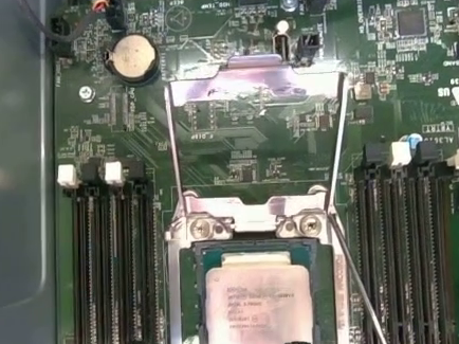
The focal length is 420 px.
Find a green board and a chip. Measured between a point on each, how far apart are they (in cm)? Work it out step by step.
Green board: at (414, 88), depth ≈ 17.9 cm
Chip: at (411, 24), depth ≈ 18.1 cm
Gap in the image plane ≈ 2.8 cm
Depth gap = 18.1 - 17.9 = 0.2 cm
Total distance = sqrt(gap in the image plane^2 + depth gap^2) = sqrt(2.8^2 + 0.2^2) = 2.8 cm
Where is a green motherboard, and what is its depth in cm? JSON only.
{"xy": [442, 242], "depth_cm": 16.9}
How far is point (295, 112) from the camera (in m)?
0.18
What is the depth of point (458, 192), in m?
0.16
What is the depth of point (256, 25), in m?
0.19
